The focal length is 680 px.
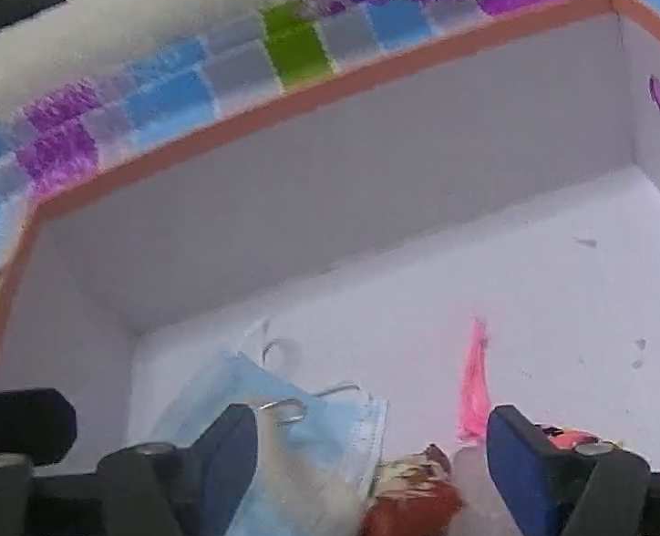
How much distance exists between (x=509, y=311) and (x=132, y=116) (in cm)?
40.4

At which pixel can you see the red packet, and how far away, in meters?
(407, 504), 0.238 meters

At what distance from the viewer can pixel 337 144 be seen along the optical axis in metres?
0.349

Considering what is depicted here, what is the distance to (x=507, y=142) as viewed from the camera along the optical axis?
0.356 metres

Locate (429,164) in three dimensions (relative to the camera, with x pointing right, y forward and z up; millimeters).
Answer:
(54, 361, 56)

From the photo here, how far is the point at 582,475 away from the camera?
89 mm

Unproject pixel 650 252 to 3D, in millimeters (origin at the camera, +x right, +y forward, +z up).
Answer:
(166, 323, 8)

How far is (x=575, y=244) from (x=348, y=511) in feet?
0.634

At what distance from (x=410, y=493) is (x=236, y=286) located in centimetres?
19.8

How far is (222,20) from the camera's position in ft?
2.014

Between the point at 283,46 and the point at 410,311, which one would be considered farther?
the point at 283,46

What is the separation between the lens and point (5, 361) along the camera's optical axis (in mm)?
286

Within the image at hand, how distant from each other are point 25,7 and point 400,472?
920 mm

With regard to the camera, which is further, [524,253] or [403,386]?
[524,253]

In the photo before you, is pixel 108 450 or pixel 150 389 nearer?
pixel 108 450

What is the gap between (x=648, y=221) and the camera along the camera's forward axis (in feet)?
1.106

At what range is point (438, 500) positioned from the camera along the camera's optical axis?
0.236 m

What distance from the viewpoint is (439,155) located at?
359mm
